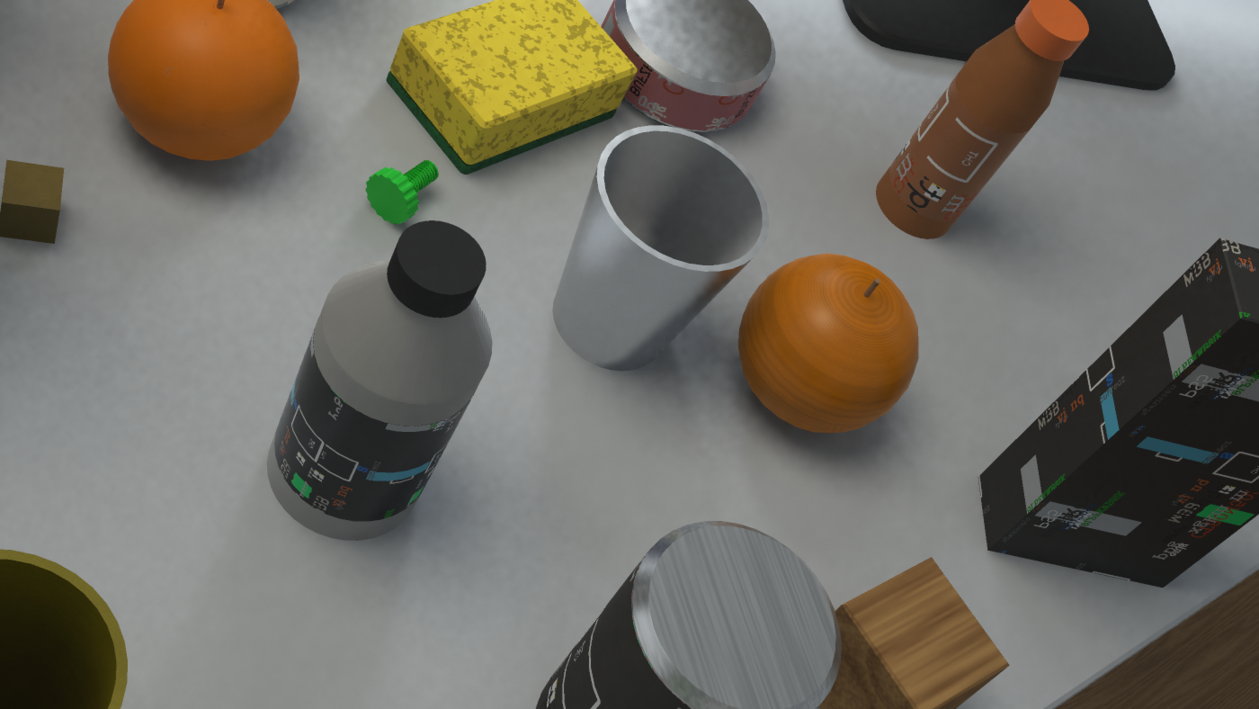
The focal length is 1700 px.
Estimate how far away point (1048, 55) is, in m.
0.76
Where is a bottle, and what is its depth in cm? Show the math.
Location: (980, 120)
Edges: (948, 87), (1020, 141)
Size in the image = √((1020 - 948)² + (141 - 87)²) = 90 px
Actual size ≈ 4.2 cm
Depth = focal length · actual size / size in the image = 1700 · 4.2 / 90 = 79.3 cm
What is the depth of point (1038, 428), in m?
0.73
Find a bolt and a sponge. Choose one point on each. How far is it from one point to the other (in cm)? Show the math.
Bolt: pixel (398, 191), depth ≈ 71.9 cm
Sponge: pixel (508, 77), depth ≈ 76.2 cm
Gap in the image plane ≈ 7.0 cm
Depth gap = 76.2 - 71.9 = 4.3 cm
Straight-line distance = √(gap in the image plane² + depth gap²) = √(7.0² + 4.3²) = 8.2 cm
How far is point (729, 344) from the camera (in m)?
0.77
